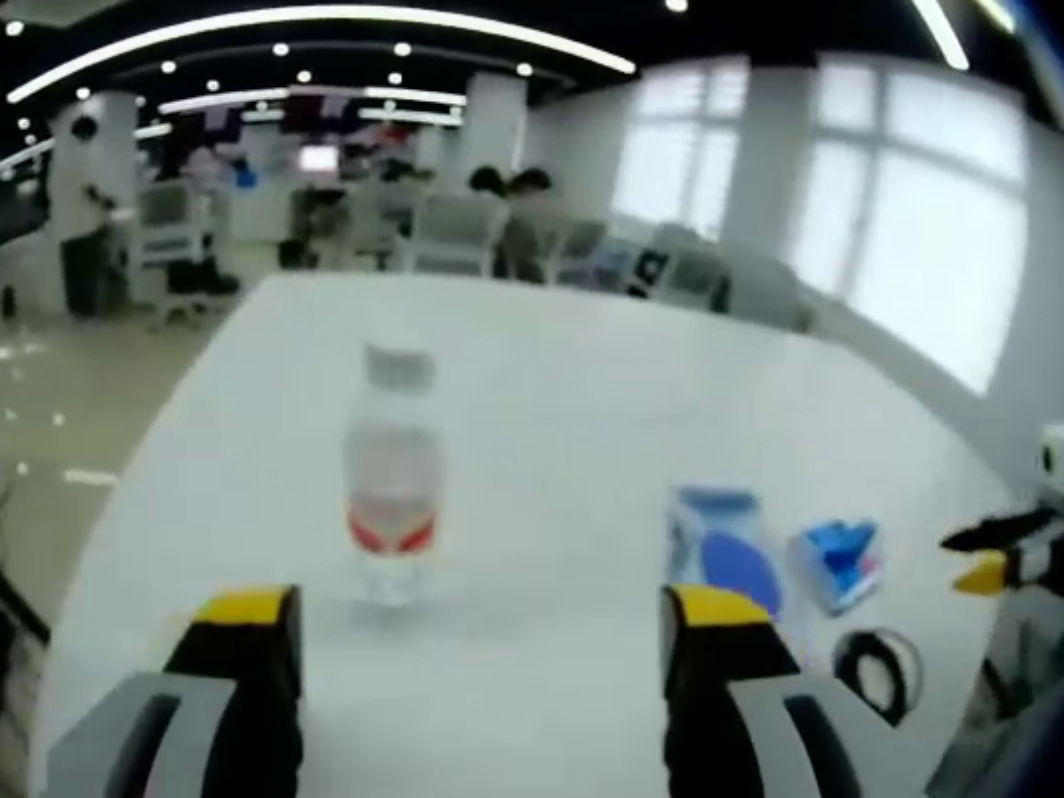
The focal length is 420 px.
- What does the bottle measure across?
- 4.6 centimetres
